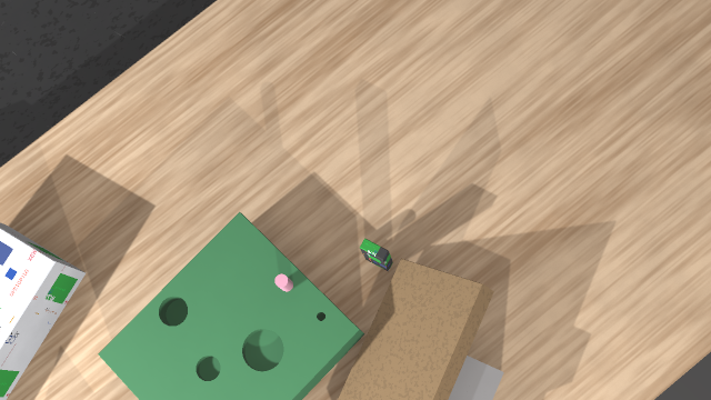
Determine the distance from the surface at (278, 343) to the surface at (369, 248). 12.8 centimeters
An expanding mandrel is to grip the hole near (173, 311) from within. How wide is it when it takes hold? 2.9 centimeters
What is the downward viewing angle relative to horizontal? 75 deg
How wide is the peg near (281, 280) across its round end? 1.2 centimeters
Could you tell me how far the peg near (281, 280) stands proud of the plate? 2.9 centimeters
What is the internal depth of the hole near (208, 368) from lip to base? 1.1 centimeters
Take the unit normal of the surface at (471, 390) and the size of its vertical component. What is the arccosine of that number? 0 deg
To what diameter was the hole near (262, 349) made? 4.0 centimeters
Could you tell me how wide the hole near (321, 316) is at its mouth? 0.9 centimeters
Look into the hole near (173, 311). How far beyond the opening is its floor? 2.3 centimeters
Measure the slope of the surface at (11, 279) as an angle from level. 0 deg
